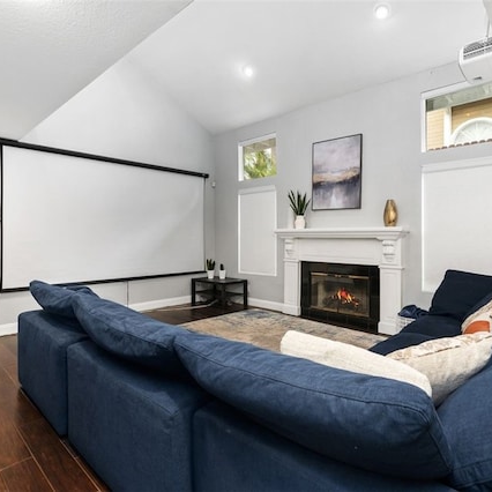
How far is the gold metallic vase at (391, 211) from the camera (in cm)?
418.4
